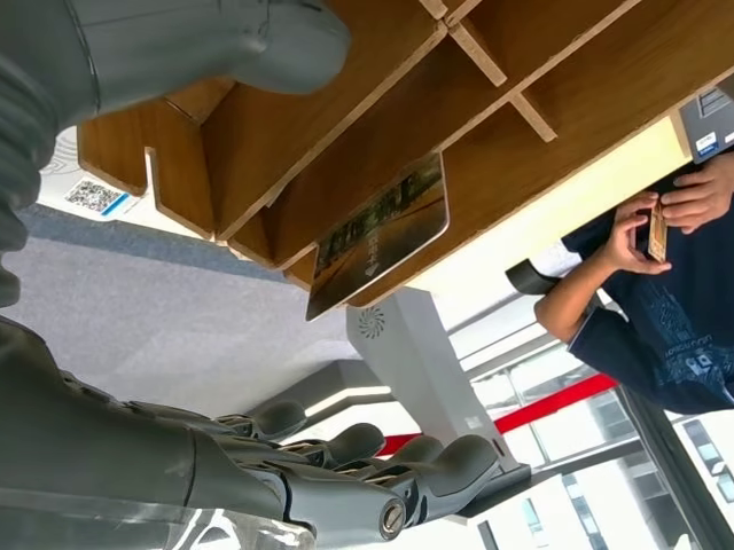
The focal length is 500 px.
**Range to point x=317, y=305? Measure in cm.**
14.4

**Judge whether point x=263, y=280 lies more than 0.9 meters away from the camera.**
Yes

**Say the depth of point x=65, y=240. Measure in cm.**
154.4

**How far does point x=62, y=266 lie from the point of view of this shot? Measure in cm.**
161.8

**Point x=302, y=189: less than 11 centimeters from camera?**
No

